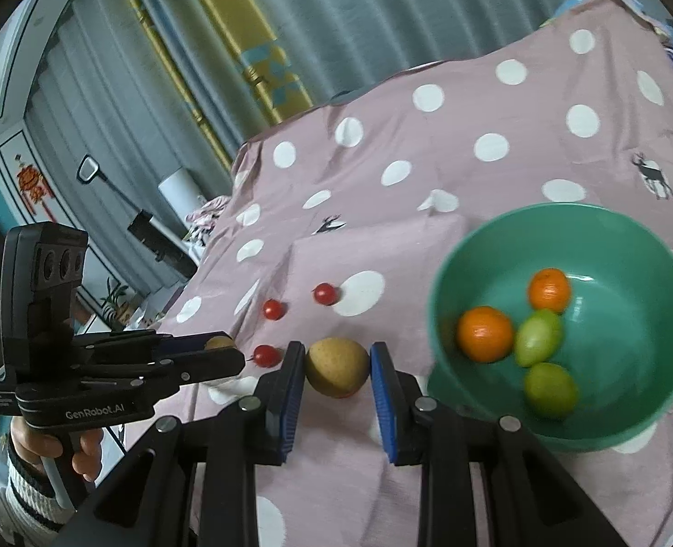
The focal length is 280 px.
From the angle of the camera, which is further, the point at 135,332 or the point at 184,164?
the point at 184,164

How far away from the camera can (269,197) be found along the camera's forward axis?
0.720 meters

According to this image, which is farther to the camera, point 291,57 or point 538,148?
point 291,57

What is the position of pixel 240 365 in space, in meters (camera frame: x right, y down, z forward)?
(-0.058, 0.055, 0.156)

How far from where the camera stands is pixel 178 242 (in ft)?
4.551

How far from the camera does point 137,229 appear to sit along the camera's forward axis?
120.2cm

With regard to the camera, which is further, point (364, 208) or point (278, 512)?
point (364, 208)

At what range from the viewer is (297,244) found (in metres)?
0.457

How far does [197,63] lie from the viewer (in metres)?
0.788

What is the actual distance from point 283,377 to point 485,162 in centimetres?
49.8

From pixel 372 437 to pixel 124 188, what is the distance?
1883 millimetres

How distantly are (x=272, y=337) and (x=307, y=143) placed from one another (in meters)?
0.499

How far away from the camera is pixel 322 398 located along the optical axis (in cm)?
24.9

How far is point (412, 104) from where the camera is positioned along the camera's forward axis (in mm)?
513

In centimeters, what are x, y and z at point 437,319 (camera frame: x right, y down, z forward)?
(6.7, 3.1, 17.7)

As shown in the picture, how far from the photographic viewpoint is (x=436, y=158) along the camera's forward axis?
1.608 feet

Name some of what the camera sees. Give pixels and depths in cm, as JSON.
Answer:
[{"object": "cloth-covered worktop", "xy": [431, 237], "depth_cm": 32.8}, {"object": "round fruit", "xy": [337, 366], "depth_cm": 10.6}]

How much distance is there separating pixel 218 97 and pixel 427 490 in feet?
4.048
